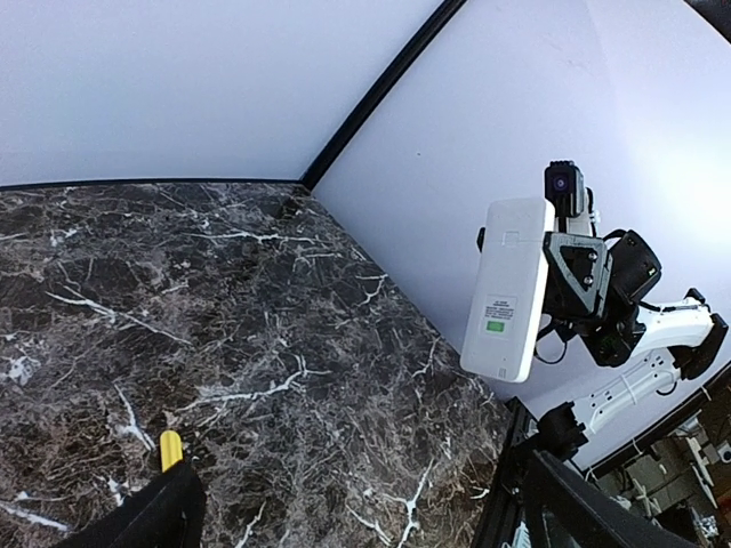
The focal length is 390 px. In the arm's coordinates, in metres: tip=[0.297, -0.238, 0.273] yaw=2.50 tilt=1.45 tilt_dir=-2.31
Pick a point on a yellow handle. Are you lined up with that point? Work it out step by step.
Yellow handle: at (171, 445)
Spot straight below the gripper: below the image
Offset right in the image ≈ -0.022 m
Offset up in the image ≈ 0.117 m
Image right, in the arm's axes = (cos(yaw), sin(yaw)) = (cos(2.50), sin(2.50)) = (-0.801, 0.598)
Image up, in the arm's axes = (-sin(yaw), cos(yaw)) = (-0.598, -0.801)
Move = offset right × image right + offset up × image up = -0.022 × (-0.801, 0.598) + 0.117 × (-0.598, -0.801) = (-0.052, -0.107) m
Target = tip + move = (0.297, -0.238) + (-0.052, -0.107) = (0.245, -0.345) m
Length of the move = √((-0.052)² + (-0.107)²) = 0.119 m
Lined up (within 0.02 m)? 0.119 ≥ 0.02, so no
